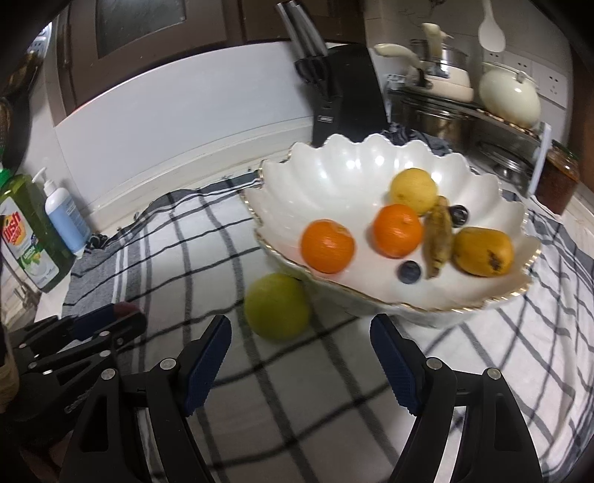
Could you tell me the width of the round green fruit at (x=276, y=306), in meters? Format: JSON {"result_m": 0.045}
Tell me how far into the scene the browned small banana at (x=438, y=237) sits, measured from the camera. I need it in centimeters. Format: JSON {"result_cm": 17.5}
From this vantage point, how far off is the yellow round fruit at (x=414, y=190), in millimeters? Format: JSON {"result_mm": 210}
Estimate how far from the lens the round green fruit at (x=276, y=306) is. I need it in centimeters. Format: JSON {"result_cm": 14.3}
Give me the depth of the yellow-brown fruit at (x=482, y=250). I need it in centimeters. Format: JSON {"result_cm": 14.2}
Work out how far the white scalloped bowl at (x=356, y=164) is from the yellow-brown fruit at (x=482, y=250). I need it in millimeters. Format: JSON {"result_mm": 202}
